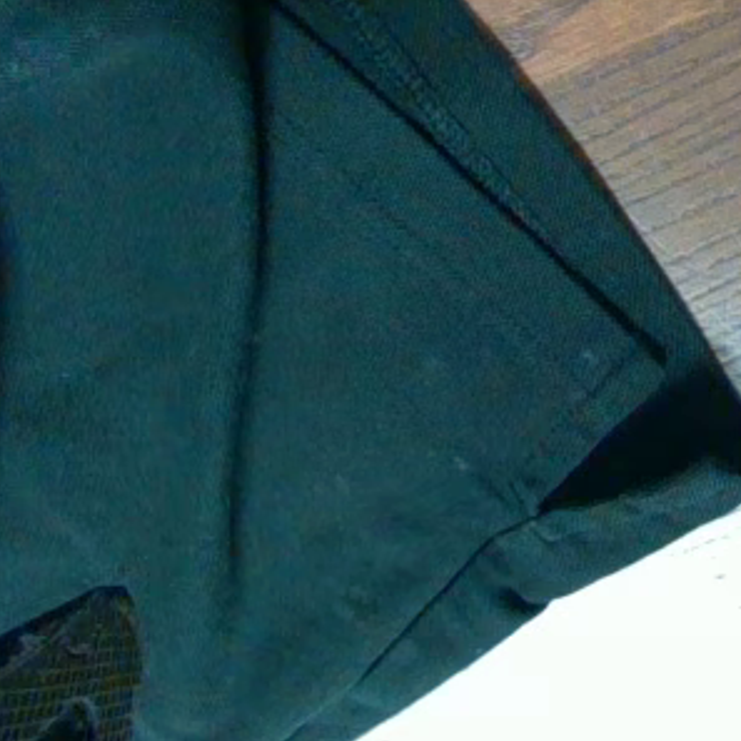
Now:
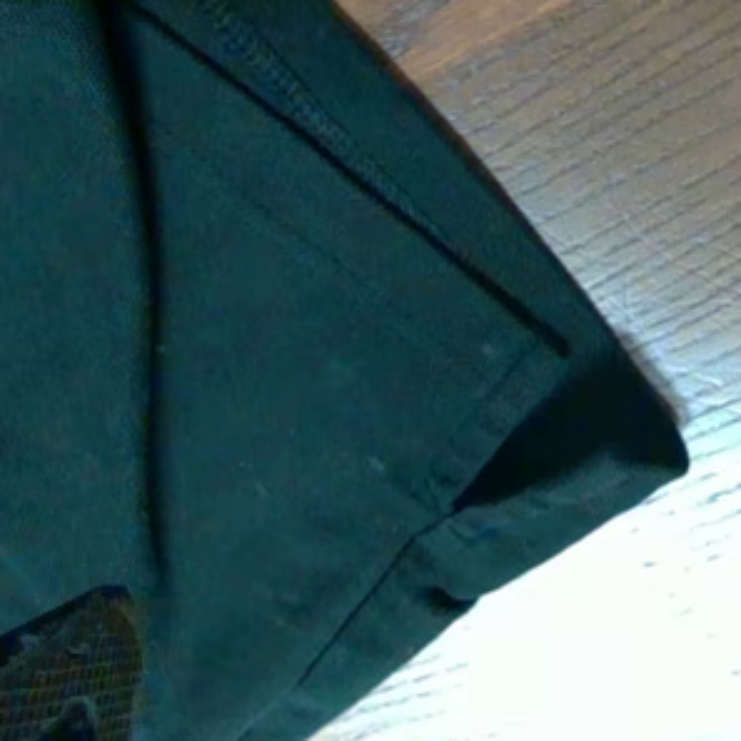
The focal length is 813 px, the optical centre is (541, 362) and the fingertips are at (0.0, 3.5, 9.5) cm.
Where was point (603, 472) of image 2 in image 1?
[703, 482]
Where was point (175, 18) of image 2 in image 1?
[307, 9]
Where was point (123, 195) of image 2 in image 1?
[239, 182]
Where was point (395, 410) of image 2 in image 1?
[488, 410]
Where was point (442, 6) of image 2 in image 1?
[573, 13]
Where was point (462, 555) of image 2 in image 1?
[541, 558]
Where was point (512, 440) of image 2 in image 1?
[604, 445]
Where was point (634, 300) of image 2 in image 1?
[734, 314]
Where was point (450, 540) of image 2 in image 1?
[531, 542]
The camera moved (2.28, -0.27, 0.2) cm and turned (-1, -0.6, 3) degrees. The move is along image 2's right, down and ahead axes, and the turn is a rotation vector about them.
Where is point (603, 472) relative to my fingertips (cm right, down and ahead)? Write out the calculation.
In image 1: (703, 482)
Lens distortion: small
Without the rotation = (703, 482) rotated by (1, 0.6, -3) degrees = (717, 459)
Shift in x = 717 - 603 = 114 px
Pixels from centre = 717 - 541 = 176 px
Depth = (focal length * move right - pixels from centre * move ahead) / shift = (813 * 2.28 - 176 * 0.2) / 114 = (1853.64 - 35.2) / 114 = 1818.44 / 114 = 16.0 cm
Right of the camera = (x - centre x) * depth / focal length = (603 - 541) * 16.0 / 813 = 1.2 cm
Down from the camera = (y - centre y) * depth / focal length = (472 - 362) * 16.0 / 813 = 2.2 cm
Offset = (right, down, depth) - fingertips = (1.2, 2.2, 16.0) - (0.0, 3.5, 9.5) = (1.2, -1.3, 6.5) cm
Would the fingertips close on that exact spot? no
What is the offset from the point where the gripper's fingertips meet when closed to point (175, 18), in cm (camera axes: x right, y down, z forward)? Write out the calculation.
In image 1: (307, 9)
Lens distortion: small
Without the rotation = (307, 9) rotated by (1, 0.6, -3) degrees = (296, 6)
Shift in x = 296 - 175 = 121 px
Pixels from centre = 296 - 541 = -245 px
Depth = (focal length * move right - pixels from centre * move ahead) / shift = (813 * 2.28 - (-245) * 0.2) / 121 = (1853.64 - (-49)) / 121 = 1902.64 / 121 = 15.7 cm
Right of the camera = (x - centre x) * depth / focal length = (175 - 541) * 15.7 / 813 = -7.1 cm
Down from the camera = (y - centre y) * depth / focal length = (18 - 362) * 15.7 / 813 = -6.6 cm
Offset = (right, down, depth) - fingertips = (-7.1, -6.6, 15.7) - (0.0, 3.5, 9.5) = (-7.1, -10.1, 6.2) cm
Would the fingertips close on that exact spot? no
